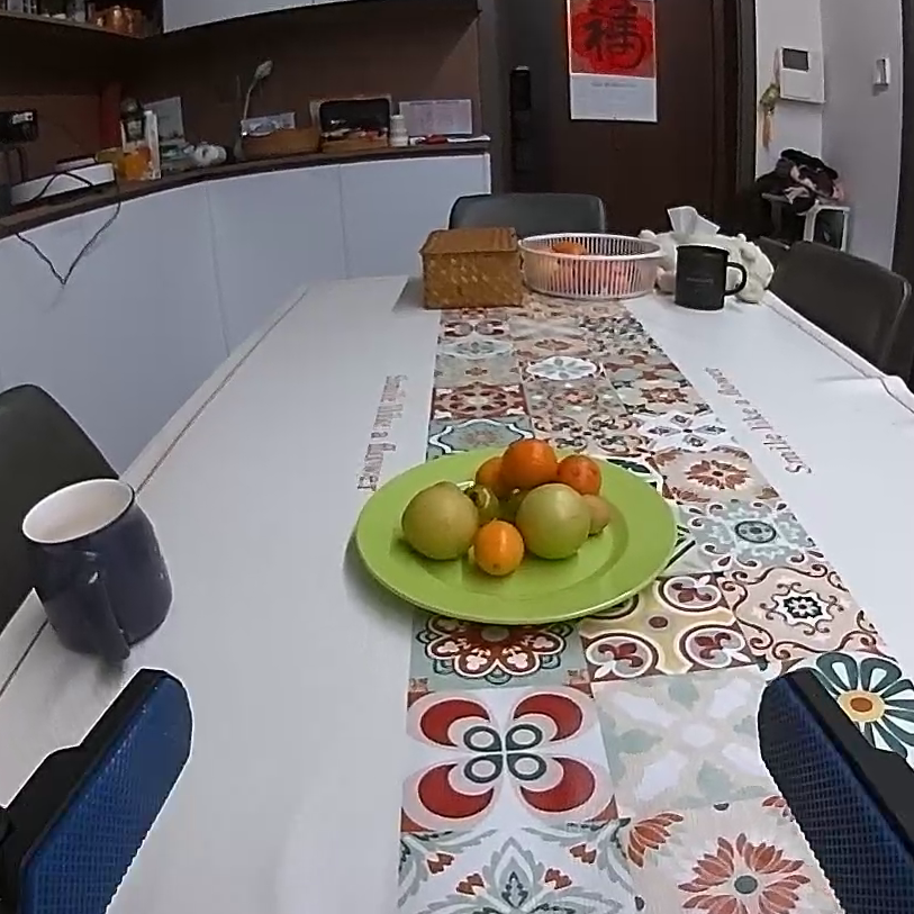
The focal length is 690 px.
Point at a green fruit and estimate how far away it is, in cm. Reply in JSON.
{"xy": [441, 519], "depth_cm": 44.4}
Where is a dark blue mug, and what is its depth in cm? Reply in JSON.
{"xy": [91, 540], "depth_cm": 35.5}
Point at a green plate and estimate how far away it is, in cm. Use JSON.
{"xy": [635, 545], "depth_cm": 45.8}
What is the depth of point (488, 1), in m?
1.891
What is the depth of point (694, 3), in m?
2.064
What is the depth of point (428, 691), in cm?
36.4
